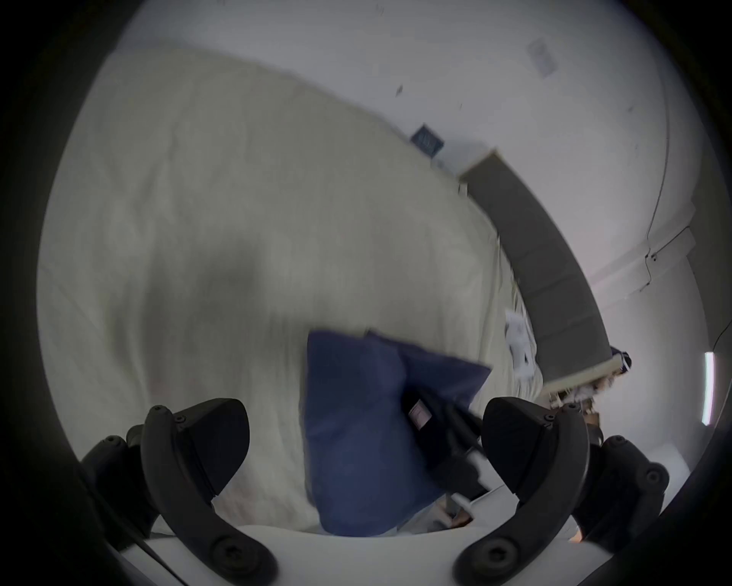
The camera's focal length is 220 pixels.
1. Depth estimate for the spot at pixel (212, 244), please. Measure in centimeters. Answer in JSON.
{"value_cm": 14.8}
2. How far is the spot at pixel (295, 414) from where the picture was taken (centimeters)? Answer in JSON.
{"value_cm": 14.2}
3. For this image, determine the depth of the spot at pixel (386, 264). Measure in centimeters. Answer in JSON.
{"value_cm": 28.8}
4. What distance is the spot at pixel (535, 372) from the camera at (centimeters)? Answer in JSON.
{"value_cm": 53.7}
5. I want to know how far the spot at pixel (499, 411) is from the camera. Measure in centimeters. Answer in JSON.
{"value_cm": 6.9}
